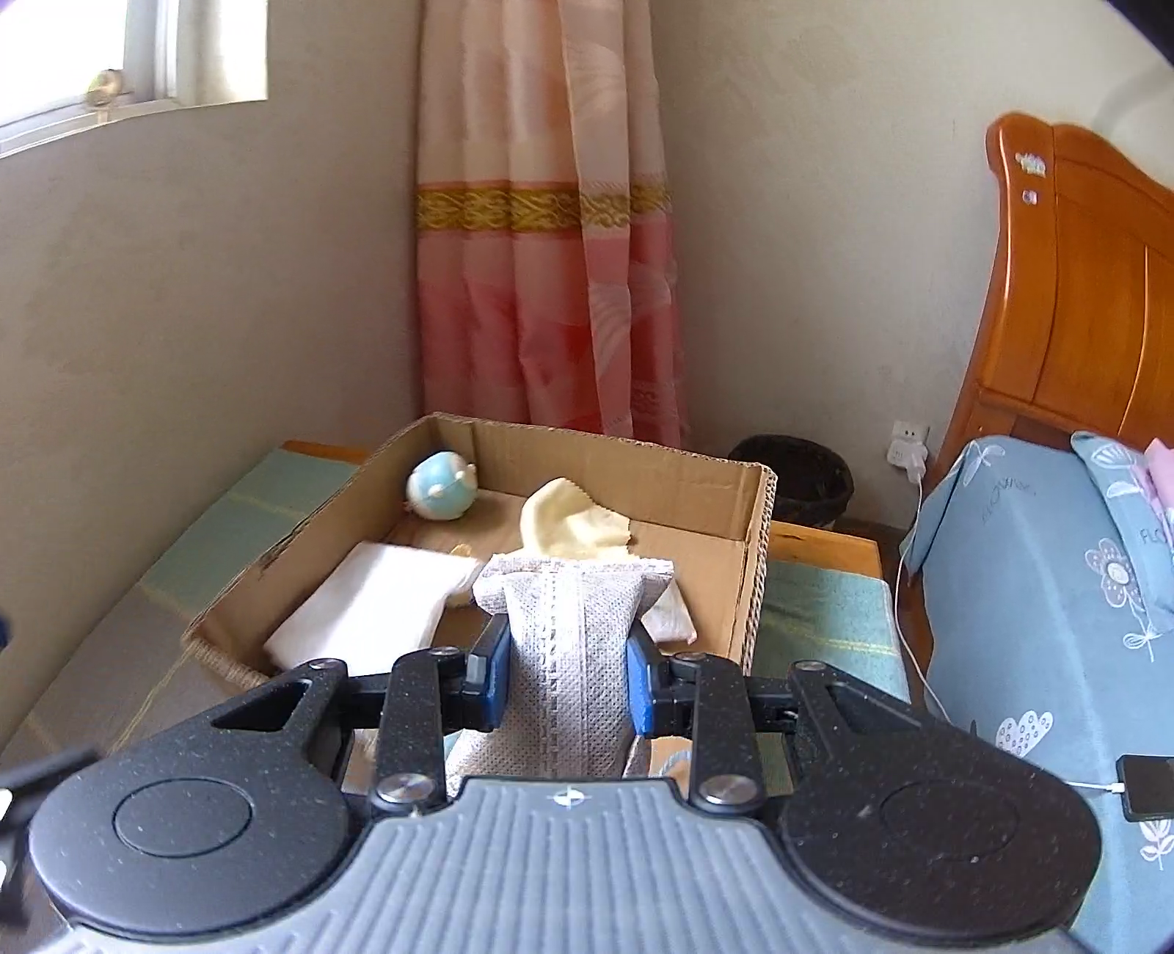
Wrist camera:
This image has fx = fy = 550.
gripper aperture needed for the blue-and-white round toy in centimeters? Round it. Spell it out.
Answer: five centimetres
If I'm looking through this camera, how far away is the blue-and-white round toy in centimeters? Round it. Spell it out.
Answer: thirty-six centimetres
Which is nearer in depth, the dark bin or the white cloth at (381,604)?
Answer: the white cloth
